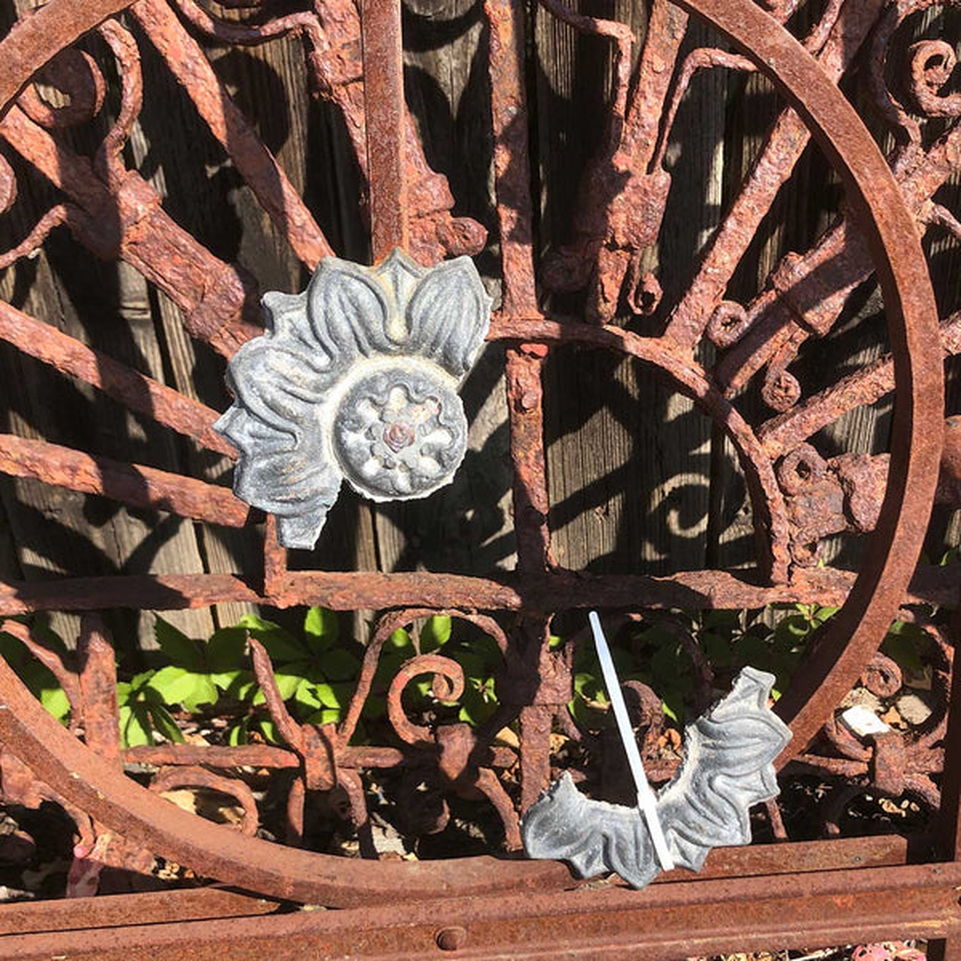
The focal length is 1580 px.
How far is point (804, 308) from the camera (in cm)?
80.5
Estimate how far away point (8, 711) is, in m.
0.708
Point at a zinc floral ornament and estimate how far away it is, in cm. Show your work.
Position in the image: (356, 388)
Edge pixels: (253, 503), (468, 260)
Span in the image = sqrt((468 - 253)^2 + (503 - 260)^2) = 324 px
Actual span: about 12.5 cm
Depth = focal length * actual span / span in the image = 1580 * 12.5 / 324 = 61.0 cm
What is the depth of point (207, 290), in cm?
78.8
